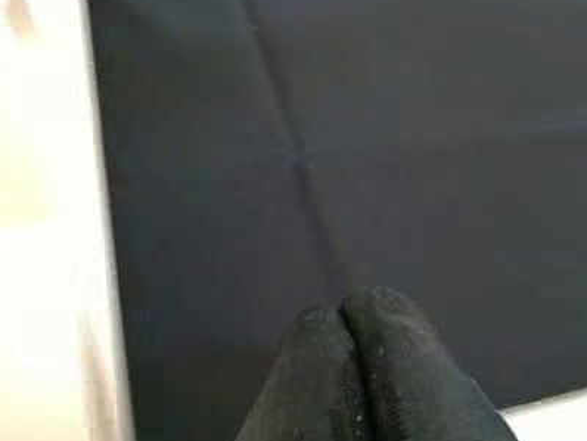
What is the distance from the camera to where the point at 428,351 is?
0.243 feet

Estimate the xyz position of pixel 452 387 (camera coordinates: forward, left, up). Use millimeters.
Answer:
(69, -19, -20)

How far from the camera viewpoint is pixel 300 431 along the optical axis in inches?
2.55

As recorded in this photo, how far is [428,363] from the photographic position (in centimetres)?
7.2

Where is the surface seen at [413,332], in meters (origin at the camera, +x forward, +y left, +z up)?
(0.078, -0.016, -0.015)

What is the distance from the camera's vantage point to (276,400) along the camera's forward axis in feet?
0.23

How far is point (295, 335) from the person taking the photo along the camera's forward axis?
8.4 cm

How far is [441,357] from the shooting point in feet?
0.24

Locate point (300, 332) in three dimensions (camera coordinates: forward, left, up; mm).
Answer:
(84, -1, -16)

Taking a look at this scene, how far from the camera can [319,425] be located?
65mm

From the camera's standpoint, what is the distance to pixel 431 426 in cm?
6.3

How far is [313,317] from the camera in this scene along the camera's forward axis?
0.09 metres
